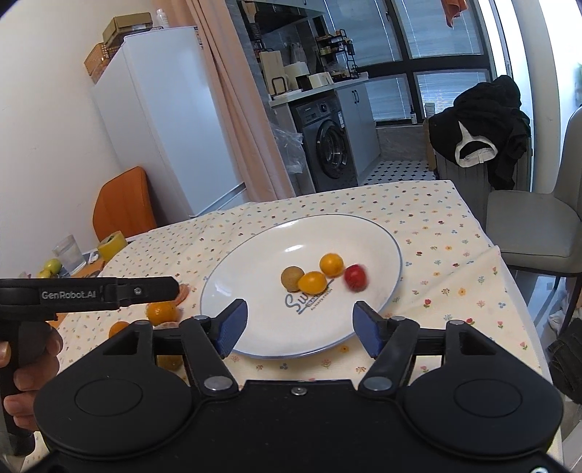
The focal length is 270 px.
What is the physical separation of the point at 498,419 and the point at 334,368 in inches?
6.99

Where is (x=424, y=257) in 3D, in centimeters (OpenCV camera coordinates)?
(13.7, 1.8, 27.4)

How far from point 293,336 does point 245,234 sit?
9.26 inches

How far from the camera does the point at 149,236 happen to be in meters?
0.598

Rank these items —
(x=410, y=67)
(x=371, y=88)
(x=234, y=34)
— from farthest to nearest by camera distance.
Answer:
(x=371, y=88)
(x=410, y=67)
(x=234, y=34)

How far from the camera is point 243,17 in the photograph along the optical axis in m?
1.194

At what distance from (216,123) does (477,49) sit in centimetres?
227.5

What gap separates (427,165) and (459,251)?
2335 millimetres

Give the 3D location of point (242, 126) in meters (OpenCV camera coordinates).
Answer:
(-0.265, -0.530, 1.171)

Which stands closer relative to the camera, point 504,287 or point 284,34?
point 504,287

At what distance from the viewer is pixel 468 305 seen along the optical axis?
0.668 ft

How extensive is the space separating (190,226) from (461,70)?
2.546 metres

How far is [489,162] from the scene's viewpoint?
2.757 feet

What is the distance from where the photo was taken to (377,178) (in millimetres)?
2308

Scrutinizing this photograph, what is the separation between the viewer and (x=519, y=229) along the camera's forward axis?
0.671 metres

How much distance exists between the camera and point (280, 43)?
2093 millimetres

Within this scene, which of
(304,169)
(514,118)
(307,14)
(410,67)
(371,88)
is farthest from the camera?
(371,88)

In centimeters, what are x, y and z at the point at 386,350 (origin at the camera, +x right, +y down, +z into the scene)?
(2.6, 3.2, 7.2)

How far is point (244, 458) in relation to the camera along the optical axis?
0.035 meters

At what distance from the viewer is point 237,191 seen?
1.266 m

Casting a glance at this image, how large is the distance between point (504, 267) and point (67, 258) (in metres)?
0.954

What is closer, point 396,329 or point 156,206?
point 396,329

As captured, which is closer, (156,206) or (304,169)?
(156,206)
